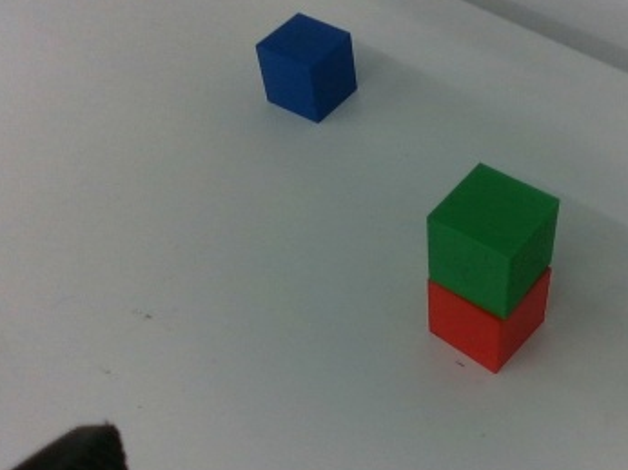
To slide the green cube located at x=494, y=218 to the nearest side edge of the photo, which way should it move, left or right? right
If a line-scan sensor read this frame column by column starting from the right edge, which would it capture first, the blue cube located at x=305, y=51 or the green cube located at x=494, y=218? the green cube
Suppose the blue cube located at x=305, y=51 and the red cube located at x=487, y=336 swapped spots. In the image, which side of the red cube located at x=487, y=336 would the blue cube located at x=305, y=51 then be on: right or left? right
